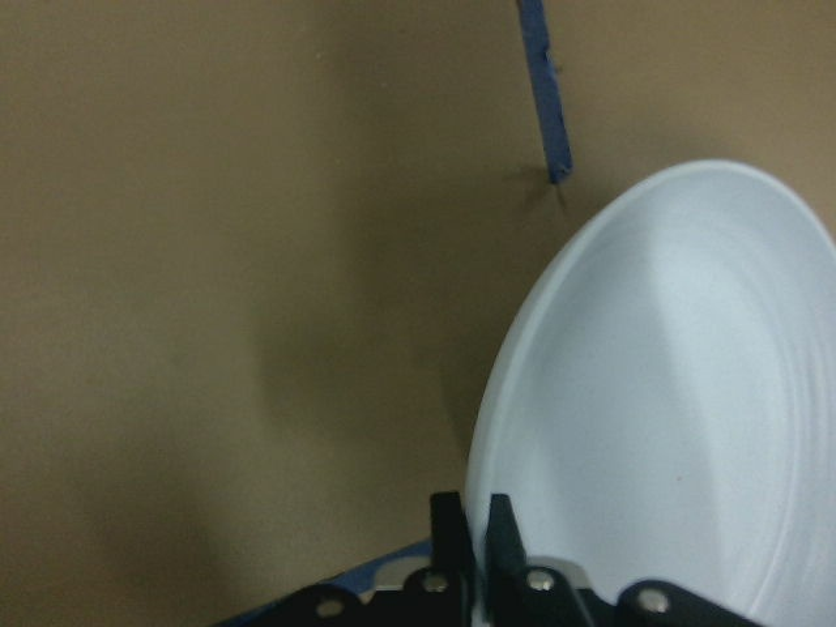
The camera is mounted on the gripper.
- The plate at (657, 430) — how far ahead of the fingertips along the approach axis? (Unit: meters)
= 0.061
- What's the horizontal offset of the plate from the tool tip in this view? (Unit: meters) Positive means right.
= 0.073
